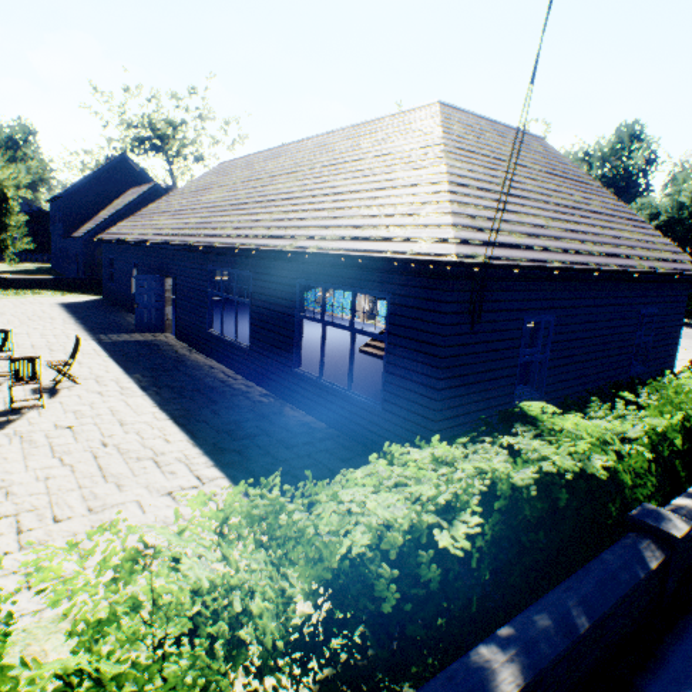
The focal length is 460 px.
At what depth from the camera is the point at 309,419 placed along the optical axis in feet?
31.5

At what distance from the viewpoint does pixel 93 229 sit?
30.6m

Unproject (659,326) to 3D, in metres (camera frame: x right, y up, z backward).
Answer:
(8.04, 0.53, -12.29)

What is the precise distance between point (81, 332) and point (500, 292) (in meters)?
15.1

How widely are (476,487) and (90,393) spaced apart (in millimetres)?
9331

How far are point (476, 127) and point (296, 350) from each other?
8176 millimetres

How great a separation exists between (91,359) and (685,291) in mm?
16707

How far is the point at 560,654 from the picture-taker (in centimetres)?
349

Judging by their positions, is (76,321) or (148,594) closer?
(148,594)

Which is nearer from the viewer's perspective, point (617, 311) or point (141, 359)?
point (617, 311)

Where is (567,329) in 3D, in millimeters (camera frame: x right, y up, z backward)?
(4305, 347, -9219)

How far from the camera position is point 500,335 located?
7799 millimetres

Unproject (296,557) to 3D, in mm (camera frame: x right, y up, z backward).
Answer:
(-283, -1185, -2612)

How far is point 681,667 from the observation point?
4.32 m

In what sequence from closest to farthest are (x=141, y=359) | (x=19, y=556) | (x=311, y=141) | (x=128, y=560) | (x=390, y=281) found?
(x=128, y=560)
(x=19, y=556)
(x=390, y=281)
(x=141, y=359)
(x=311, y=141)

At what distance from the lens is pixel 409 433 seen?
7.60 meters

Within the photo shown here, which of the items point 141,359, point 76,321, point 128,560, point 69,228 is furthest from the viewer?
point 69,228

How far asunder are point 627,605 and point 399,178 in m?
8.00

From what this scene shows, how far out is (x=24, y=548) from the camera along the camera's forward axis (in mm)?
5017

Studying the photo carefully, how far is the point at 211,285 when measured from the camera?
13702mm

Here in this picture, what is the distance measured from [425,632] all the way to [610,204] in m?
13.9

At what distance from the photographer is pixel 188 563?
8.30 feet

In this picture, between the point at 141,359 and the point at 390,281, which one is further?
the point at 141,359
